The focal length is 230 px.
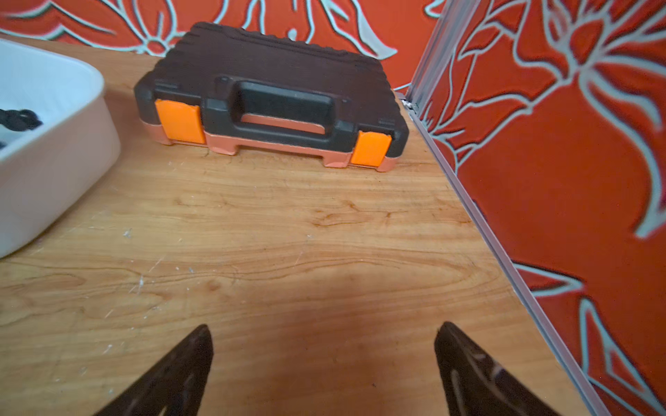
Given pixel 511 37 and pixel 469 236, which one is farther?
pixel 511 37

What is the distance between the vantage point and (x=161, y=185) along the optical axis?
0.703 feet

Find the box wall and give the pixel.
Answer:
(47, 172)

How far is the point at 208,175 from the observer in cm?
23.3

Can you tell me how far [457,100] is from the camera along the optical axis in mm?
384

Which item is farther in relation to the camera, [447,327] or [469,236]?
[469,236]

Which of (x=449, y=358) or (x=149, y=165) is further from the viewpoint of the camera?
(x=149, y=165)

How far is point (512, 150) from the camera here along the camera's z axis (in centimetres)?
29.7

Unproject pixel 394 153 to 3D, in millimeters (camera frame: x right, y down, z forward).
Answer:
(77, -52, 262)

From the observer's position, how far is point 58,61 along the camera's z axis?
19.2 centimetres

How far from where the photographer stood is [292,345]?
0.157m

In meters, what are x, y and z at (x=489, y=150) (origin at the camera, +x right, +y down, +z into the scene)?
(0.229, -0.068, 0.327)

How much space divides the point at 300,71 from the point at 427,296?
265 mm

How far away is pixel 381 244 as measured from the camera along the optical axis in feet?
0.732

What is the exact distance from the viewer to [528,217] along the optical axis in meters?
0.277

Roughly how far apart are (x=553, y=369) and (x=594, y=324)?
8.5 centimetres

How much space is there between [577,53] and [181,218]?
0.408 m

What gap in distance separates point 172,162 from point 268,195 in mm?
100
